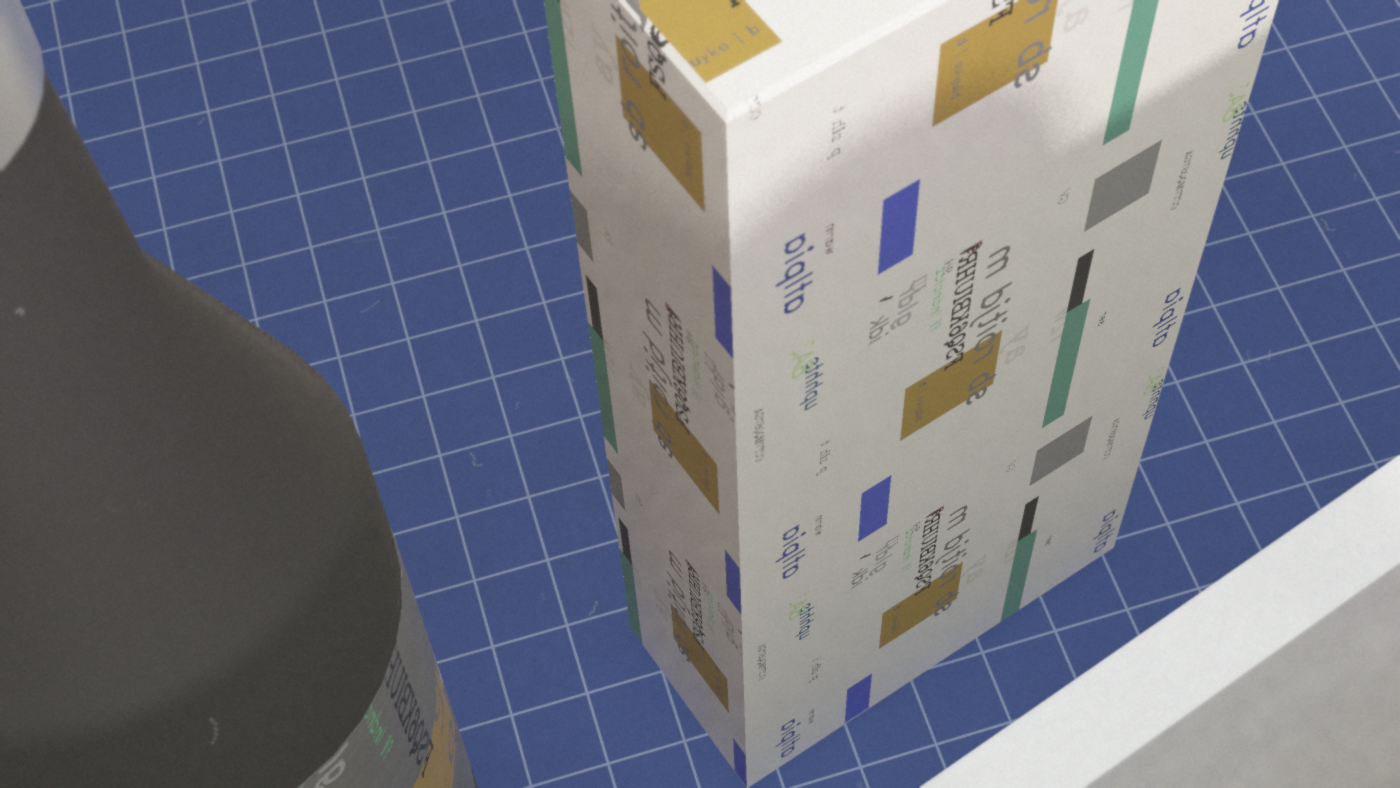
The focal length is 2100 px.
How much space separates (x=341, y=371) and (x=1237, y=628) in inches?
9.91

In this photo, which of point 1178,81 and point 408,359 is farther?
point 408,359

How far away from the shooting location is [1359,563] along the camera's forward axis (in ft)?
0.647

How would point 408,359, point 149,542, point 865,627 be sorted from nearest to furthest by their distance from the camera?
1. point 149,542
2. point 865,627
3. point 408,359

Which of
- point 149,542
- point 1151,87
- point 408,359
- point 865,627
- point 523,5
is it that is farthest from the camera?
point 523,5

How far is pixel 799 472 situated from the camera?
0.280m

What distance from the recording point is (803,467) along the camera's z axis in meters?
0.280

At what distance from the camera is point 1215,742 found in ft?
0.679

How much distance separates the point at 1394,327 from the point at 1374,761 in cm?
15.2

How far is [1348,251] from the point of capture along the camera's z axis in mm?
421

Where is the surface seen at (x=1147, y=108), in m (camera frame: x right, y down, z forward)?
(0.056, -0.036, 0.261)

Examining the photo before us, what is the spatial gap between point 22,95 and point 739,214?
7.9 centimetres

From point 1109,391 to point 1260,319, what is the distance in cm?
10.0

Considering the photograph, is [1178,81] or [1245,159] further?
[1245,159]

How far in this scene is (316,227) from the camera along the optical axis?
1.417 ft

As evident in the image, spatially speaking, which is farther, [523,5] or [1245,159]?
[523,5]

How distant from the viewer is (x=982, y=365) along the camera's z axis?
29.0cm

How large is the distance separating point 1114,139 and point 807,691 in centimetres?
12.2

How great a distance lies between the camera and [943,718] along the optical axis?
0.372 m

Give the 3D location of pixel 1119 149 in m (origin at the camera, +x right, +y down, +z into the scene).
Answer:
(0.053, -0.031, 0.265)

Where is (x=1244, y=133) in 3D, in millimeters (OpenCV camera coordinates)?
(114, -54, 437)

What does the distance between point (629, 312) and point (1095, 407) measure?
0.090 metres

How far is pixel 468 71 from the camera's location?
1.485 ft
